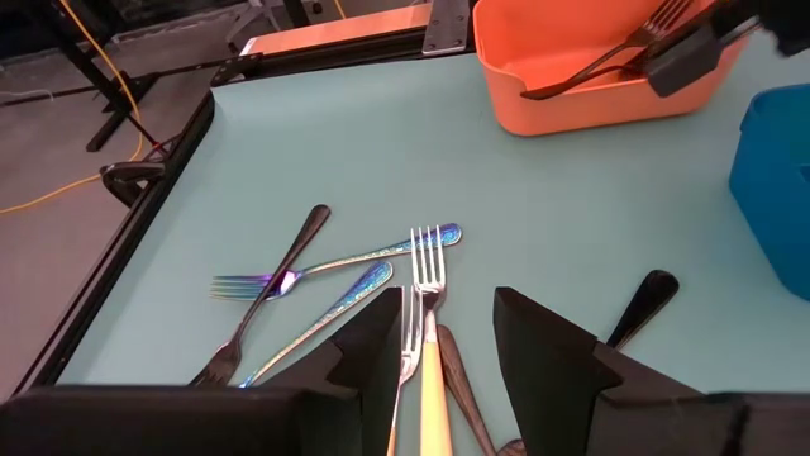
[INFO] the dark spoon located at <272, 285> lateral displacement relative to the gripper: Left 12cm
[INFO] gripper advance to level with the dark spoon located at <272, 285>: 20cm
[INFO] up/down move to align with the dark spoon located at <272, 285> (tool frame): Down 10cm
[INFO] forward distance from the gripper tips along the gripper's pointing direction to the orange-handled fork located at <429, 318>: 15cm
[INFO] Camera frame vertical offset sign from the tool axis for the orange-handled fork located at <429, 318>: Down
